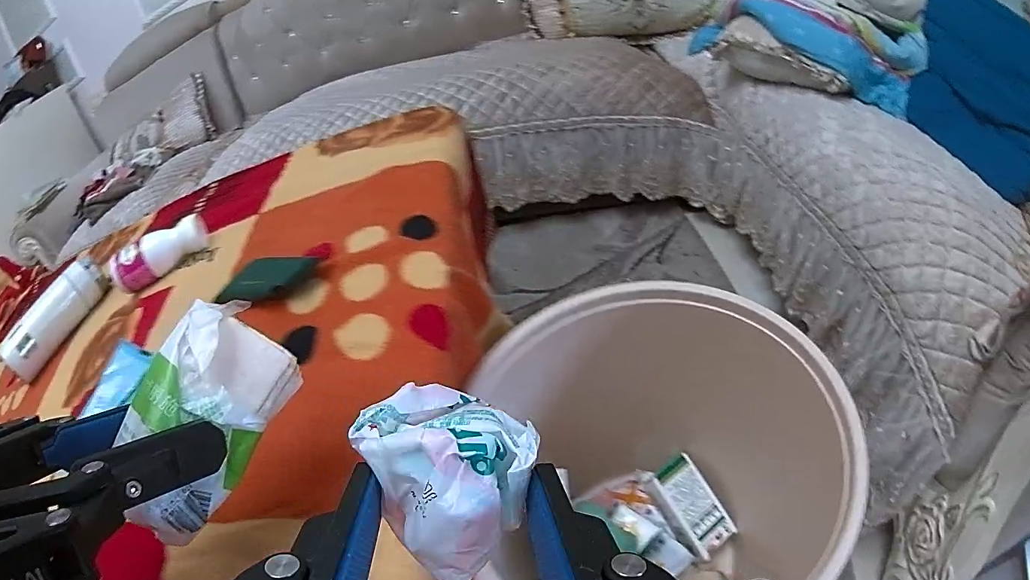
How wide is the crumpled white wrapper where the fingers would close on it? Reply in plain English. Around 4.6 centimeters across.
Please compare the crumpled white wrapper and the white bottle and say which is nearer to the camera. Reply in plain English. That would be the crumpled white wrapper.
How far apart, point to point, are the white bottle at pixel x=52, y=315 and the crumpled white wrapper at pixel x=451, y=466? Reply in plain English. roughly 54.5 centimeters
